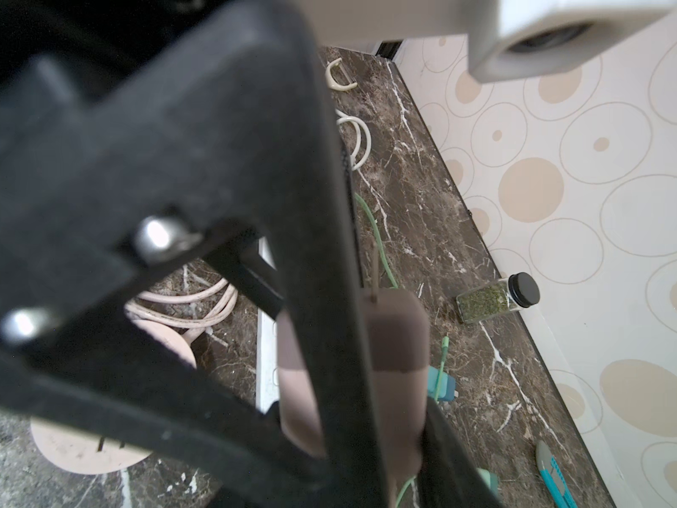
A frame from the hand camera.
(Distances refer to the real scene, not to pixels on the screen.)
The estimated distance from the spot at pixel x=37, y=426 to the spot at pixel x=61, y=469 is 4.2 centimeters.
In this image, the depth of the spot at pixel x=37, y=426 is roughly 20.5 centimeters.
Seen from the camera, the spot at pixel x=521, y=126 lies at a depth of 47.4 centimeters.
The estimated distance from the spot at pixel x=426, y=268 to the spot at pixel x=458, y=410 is 18.7 centimeters.
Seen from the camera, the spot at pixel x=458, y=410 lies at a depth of 37.1 centimeters.
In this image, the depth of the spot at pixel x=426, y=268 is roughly 44.2 centimeters.
